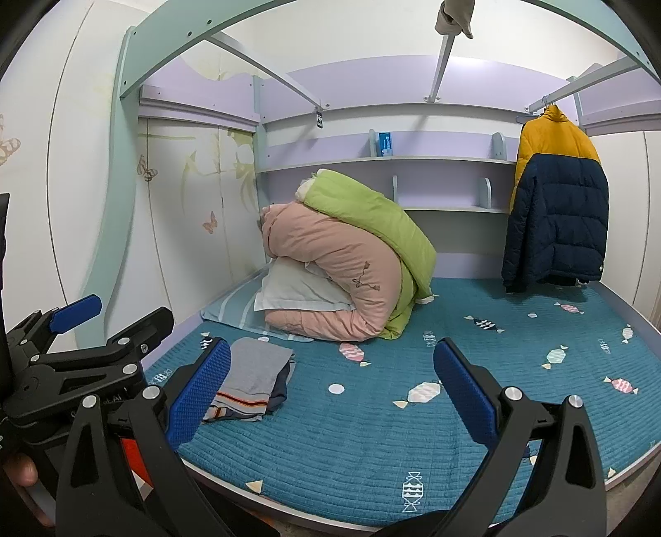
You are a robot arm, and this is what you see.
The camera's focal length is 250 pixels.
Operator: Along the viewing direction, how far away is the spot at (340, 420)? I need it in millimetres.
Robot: Depth: 529 mm.
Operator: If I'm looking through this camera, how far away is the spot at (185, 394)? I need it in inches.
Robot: Looks like 2.8 in.
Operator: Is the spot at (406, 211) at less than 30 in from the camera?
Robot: no
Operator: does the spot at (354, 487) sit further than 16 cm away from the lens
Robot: yes
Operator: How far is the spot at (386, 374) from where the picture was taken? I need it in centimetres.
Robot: Approximately 67.5 cm.
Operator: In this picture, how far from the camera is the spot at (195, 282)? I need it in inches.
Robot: About 37.1 in.
